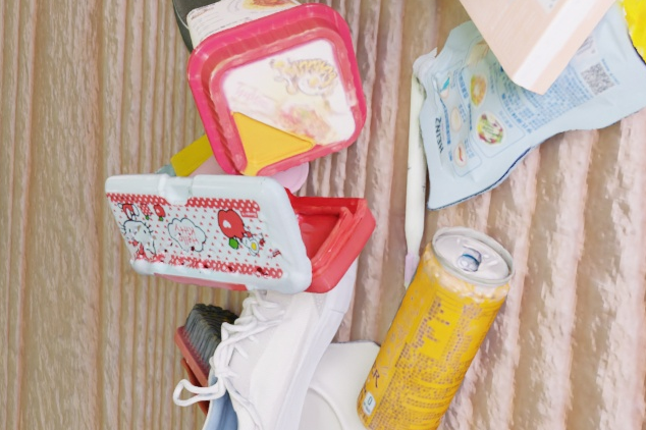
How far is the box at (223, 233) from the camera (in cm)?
65.6
